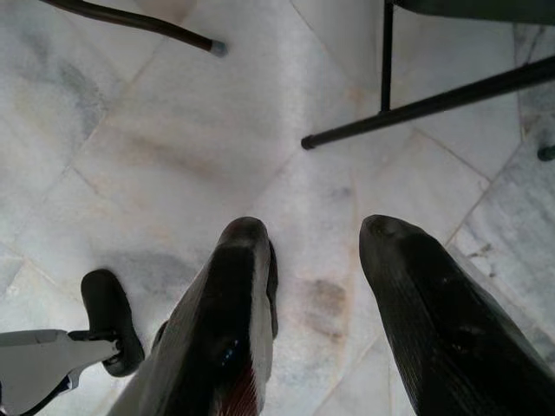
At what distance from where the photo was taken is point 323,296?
0.637 meters

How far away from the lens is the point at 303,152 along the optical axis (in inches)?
25.02

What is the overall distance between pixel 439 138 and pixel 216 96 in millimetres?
415

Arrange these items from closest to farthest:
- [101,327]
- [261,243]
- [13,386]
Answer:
[261,243]
[13,386]
[101,327]

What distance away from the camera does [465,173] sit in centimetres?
64.0

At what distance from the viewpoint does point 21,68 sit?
25.65 inches

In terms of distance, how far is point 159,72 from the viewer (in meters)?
0.641

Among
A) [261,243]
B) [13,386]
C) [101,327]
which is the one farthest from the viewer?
[101,327]

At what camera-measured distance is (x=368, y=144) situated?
636mm

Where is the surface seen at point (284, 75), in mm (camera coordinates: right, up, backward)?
(10, 239, -636)

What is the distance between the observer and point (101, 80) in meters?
0.644

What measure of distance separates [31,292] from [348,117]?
2.181 feet

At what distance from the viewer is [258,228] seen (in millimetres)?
90

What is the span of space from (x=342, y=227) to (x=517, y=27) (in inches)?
19.13

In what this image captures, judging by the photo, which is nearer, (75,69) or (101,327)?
(101,327)

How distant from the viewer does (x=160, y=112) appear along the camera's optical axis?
640mm

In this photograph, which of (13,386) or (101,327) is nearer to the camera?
(13,386)

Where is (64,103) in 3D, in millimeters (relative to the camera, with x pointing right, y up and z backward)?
(-399, 193, -646)

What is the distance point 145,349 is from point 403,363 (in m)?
0.664

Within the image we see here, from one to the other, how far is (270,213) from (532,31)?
0.578m

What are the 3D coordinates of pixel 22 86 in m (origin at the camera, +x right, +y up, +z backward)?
(-0.480, 0.227, -0.651)

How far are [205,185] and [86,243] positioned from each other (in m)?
0.245
